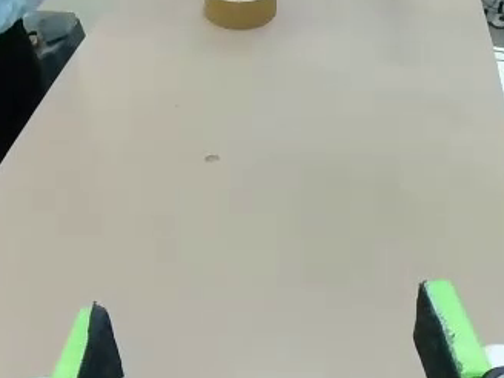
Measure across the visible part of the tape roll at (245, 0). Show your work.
Real span: about 10.2 cm
Edge pixels: (205, 0), (275, 0)
Apparent span = 275 - 205 = 70 px
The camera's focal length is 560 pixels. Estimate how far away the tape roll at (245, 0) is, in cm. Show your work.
Distance = focal length * real span / apparent span = 560 * 10.2 / 70 = 81.6 cm
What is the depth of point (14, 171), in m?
0.61
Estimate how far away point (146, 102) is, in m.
0.69
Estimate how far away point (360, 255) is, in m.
0.53
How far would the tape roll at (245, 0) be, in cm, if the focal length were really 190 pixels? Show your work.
Distance = focal length * real span / apparent span = 190 * 10.2 / 70 = 27.7 cm
